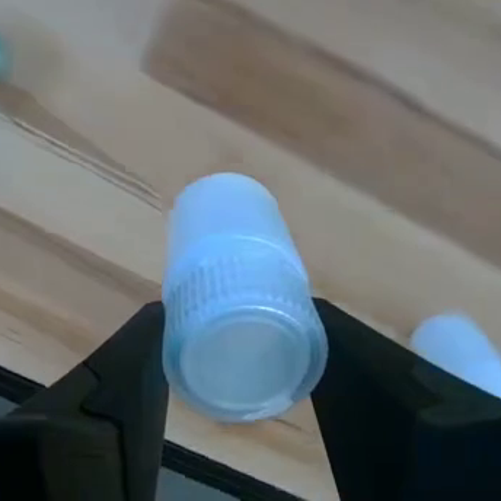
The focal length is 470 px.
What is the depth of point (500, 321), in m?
0.234
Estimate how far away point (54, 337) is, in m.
0.257
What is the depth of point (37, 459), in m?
0.037
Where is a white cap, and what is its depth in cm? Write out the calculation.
Location: (245, 350)
Opposite edges: (163, 297), (310, 297)
Size in the image = 310 - 163 = 147 px
Physical size ~ 2.9 cm
Distance = focal length * physical size / size in the image = 470 * 2.9 / 147 = 9.3 cm
